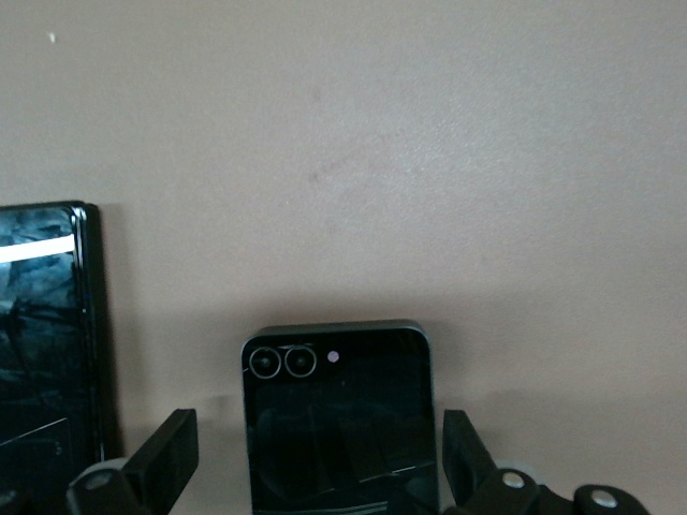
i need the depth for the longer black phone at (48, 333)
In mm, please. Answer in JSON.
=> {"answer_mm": 160}
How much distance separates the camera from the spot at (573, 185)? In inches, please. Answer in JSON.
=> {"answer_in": 6.3}
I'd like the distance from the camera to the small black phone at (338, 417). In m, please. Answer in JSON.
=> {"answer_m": 0.151}
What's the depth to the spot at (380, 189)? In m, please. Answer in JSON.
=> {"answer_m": 0.163}
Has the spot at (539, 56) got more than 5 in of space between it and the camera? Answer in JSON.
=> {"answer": true}
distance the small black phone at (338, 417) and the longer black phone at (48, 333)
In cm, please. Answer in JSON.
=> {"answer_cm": 11.7}
